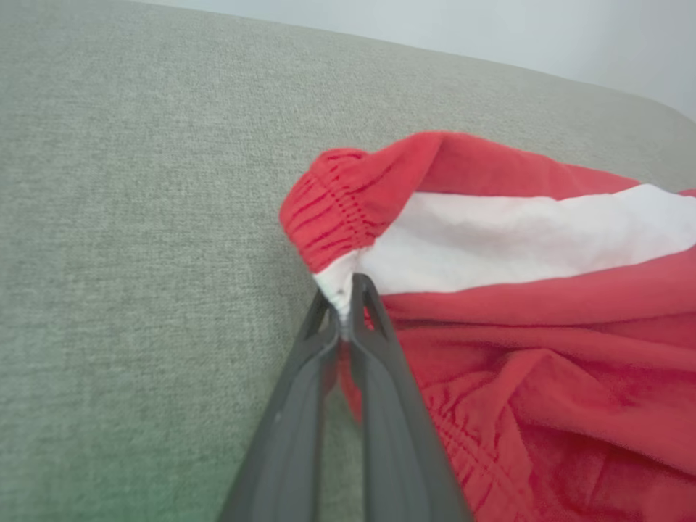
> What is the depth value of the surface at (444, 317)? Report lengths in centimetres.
approximately 12.0 centimetres
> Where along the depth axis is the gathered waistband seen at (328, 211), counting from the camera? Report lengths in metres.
approximately 0.104 metres
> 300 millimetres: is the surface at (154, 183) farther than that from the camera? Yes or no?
no
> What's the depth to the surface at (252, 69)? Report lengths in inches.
approximately 8.4 inches
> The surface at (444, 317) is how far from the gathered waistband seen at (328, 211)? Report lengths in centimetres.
approximately 5.3 centimetres
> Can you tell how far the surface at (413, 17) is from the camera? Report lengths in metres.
approximately 0.485 metres
